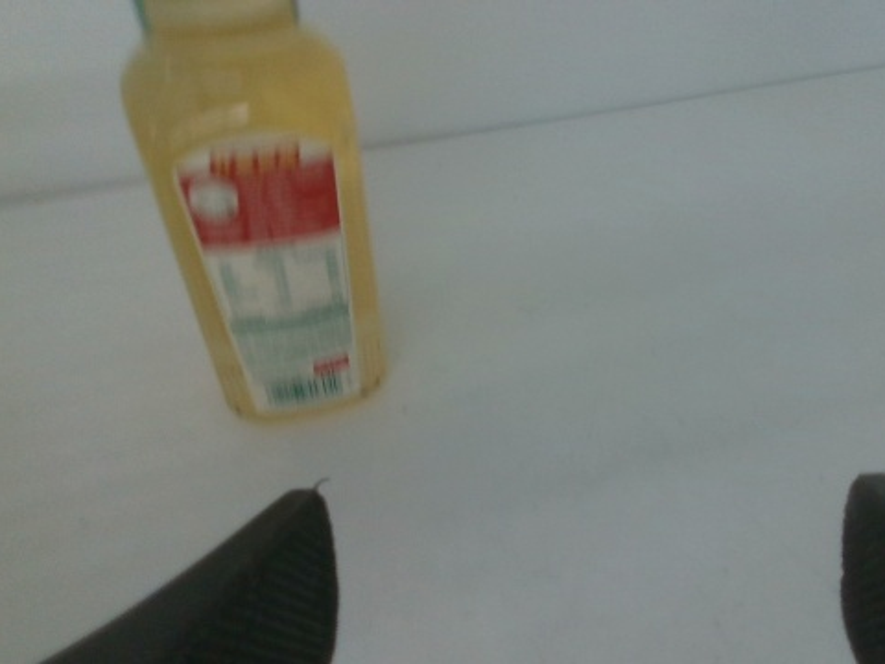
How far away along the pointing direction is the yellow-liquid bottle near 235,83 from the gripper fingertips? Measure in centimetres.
13
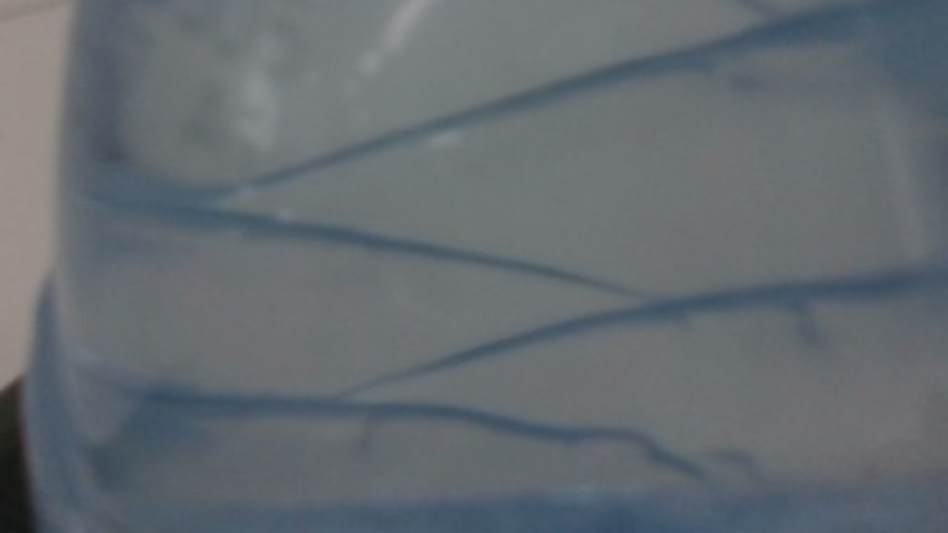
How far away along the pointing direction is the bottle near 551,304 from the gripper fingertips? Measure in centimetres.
11
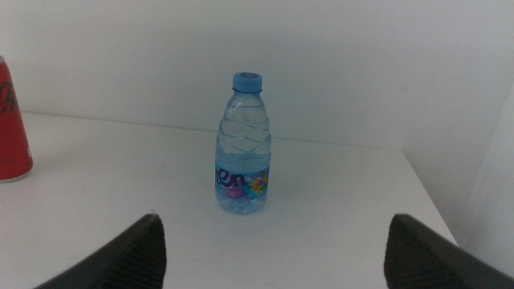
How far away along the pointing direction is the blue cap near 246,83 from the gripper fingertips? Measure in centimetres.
28
